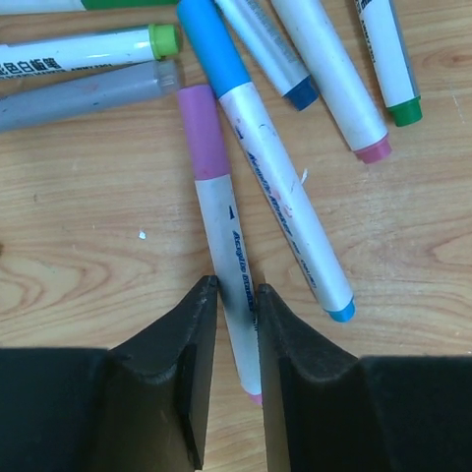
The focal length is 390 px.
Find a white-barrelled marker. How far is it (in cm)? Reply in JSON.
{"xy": [230, 246], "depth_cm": 13.8}
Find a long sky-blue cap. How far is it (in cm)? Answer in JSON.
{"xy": [212, 44], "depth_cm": 12.0}
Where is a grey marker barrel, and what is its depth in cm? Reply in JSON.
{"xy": [45, 103], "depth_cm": 12.6}
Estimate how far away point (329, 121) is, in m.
0.134
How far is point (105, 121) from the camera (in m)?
0.136
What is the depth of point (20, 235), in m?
0.149
